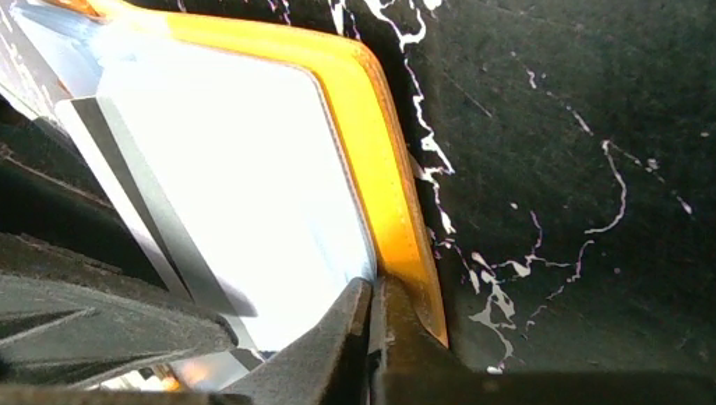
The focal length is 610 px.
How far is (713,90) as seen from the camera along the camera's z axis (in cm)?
6.5

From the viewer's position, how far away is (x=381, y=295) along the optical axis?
0.128 m

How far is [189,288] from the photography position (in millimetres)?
170

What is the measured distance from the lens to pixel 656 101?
0.233 ft

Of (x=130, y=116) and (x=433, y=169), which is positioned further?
(x=130, y=116)

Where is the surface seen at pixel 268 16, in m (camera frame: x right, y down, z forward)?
(-0.019, -0.039, 0.130)

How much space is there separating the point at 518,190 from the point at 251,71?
5.7 centimetres

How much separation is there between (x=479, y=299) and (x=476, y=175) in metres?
0.034

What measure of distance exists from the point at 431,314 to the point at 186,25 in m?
0.085

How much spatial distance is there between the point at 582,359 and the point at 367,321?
0.043m

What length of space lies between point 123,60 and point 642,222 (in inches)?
4.37

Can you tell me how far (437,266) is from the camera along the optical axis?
0.438 feet

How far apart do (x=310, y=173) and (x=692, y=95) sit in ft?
0.260

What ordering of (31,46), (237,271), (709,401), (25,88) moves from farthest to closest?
1. (25,88)
2. (31,46)
3. (237,271)
4. (709,401)

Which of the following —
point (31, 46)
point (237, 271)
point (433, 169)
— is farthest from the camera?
point (31, 46)

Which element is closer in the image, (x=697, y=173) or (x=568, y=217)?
(x=697, y=173)

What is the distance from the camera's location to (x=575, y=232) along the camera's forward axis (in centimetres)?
9.4

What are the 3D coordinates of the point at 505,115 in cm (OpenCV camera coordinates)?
(2.3, -1.3, 9.2)

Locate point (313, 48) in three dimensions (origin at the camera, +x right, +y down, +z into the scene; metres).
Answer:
(-0.008, -0.028, 0.110)

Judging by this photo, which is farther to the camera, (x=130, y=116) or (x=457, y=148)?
(x=130, y=116)

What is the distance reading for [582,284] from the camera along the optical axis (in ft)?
0.326

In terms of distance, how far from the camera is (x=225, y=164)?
0.452ft

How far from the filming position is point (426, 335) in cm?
10.2
